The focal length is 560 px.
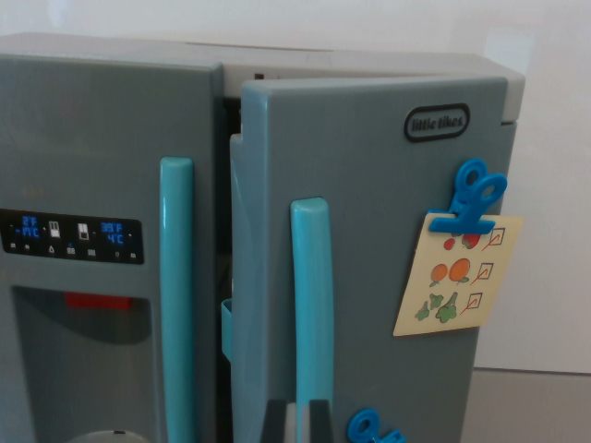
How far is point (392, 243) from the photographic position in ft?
1.00

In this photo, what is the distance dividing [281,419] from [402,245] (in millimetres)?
191

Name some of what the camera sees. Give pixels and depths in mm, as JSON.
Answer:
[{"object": "display panel", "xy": [71, 238], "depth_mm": 327}, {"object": "food picture card", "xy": [457, 277], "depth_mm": 335}, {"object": "white wall", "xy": [545, 231], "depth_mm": 646}, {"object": "blue clip", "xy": [473, 198], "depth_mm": 311}]

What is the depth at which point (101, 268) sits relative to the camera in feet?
1.10

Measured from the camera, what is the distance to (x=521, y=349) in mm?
700

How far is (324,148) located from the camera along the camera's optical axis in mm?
262

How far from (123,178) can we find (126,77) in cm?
5.5

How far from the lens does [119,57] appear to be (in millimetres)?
298

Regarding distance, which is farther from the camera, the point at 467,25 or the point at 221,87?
the point at 467,25

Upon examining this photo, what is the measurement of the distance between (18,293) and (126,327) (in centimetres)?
7.1

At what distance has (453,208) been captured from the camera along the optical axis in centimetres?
31.5

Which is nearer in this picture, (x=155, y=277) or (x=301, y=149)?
(x=301, y=149)

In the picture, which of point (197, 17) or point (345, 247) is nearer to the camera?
point (345, 247)

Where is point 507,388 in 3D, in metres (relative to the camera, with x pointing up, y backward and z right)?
(-0.194, -0.687, 0.251)

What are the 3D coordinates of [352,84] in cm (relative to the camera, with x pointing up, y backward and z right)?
(6.7, -26.4, 2.5)

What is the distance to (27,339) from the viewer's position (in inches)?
14.07

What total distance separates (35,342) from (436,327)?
0.824 ft

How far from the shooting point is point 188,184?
0.31 metres
